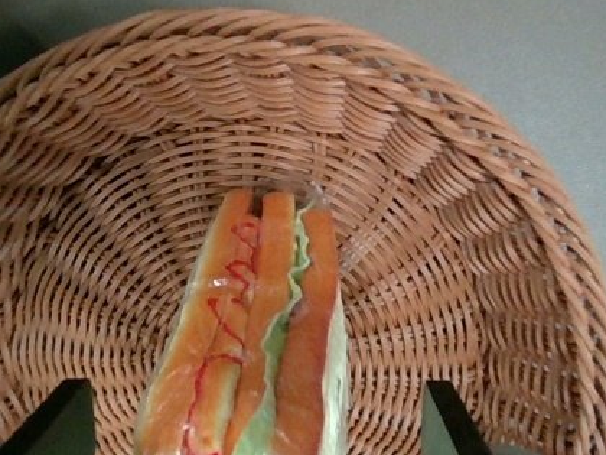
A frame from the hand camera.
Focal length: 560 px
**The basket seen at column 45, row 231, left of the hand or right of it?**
Should be left.

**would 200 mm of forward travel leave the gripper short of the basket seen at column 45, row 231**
no

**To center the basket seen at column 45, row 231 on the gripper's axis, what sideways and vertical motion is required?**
The gripper should go 104 mm left and 28 mm up.

